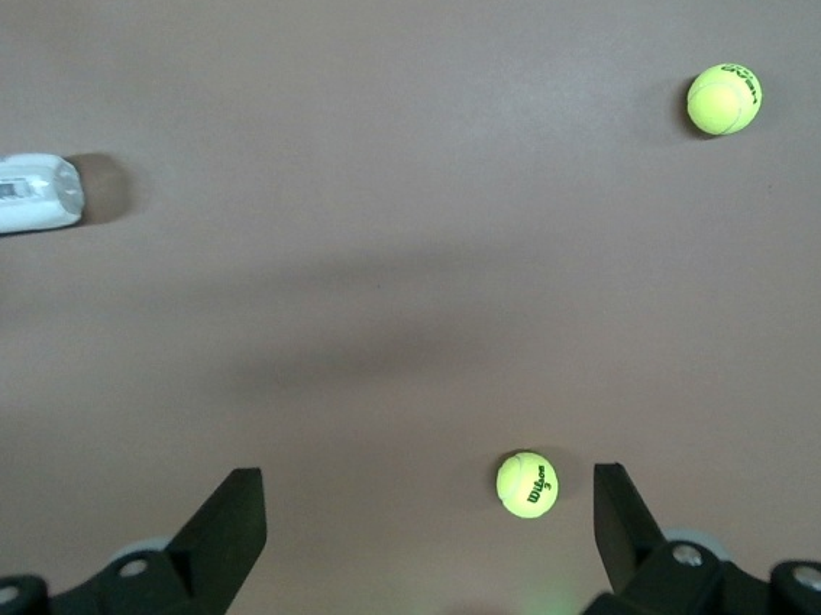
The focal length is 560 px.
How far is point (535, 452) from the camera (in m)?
0.653
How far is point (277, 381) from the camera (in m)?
0.641
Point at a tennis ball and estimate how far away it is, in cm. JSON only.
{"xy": [726, 94], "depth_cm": 52.5}
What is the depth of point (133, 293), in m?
0.623
